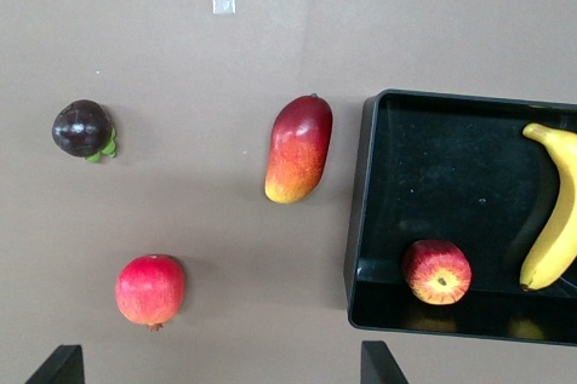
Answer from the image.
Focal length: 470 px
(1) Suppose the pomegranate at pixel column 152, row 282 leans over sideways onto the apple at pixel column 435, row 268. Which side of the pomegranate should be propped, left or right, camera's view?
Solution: right
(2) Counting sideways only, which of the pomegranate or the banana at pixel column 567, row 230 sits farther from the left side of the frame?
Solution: the banana
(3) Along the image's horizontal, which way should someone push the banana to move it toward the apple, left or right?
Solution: left
